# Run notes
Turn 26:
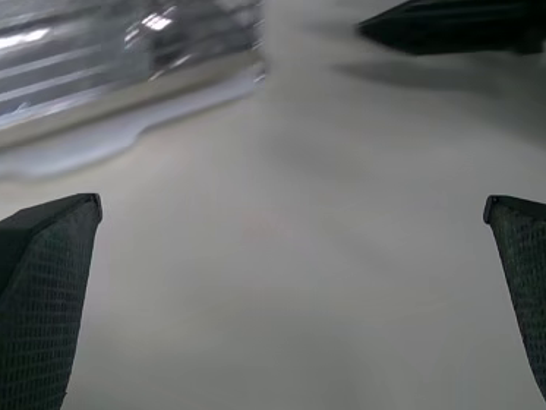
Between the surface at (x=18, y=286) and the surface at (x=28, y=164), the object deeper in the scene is the surface at (x=28, y=164).
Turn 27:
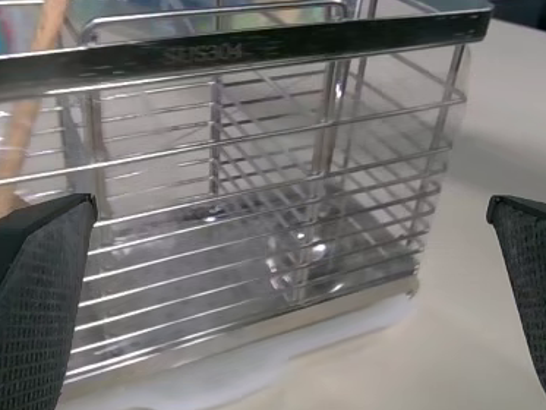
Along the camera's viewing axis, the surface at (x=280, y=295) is 24 cm out.
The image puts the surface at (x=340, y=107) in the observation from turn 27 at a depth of 20 cm.
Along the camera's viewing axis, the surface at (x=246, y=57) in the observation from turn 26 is 28 cm out.
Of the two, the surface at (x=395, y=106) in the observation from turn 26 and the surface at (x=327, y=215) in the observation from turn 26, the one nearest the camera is the surface at (x=327, y=215) in the observation from turn 26.
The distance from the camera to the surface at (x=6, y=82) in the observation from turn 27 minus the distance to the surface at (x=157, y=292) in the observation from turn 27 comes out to -8 cm.
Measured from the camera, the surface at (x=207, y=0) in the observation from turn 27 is 23 cm away.
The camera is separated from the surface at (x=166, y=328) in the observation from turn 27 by 22 cm.
